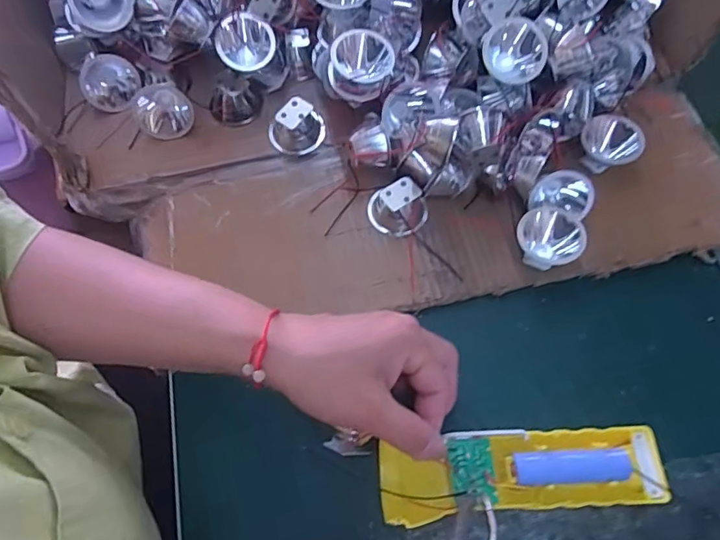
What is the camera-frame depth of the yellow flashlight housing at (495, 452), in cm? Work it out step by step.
Opposite edges: (379, 486), (660, 458)
True size across the line of sight: about 16.3 cm
Apparent size = sqrt((660 - 379)^2 + (486 - 458)^2) = 282 px
Focal length: about 520 px
Distance = focal length * true size / apparent size = 520 * 16.3 / 282 = 30.1 cm
